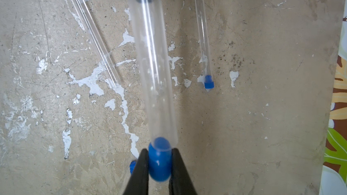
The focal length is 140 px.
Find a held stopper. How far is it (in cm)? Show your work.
Pixel: (159, 166)
Edge pixels: (148, 159), (171, 159)
Size in pixels = 171 - 148 = 23 px
Physical size ≈ 1.3 cm
Distance = focal length × physical size / size in pixels = 140 × 1.3 / 23 = 7.9 cm
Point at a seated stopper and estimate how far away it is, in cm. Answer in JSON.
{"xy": [209, 82], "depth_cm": 23.7}
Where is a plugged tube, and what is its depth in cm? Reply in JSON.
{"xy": [202, 29], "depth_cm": 23.7}
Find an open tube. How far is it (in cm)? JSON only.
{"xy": [89, 25], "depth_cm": 19.0}
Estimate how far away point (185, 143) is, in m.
0.253
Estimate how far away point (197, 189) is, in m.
0.272
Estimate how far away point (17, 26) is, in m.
0.169
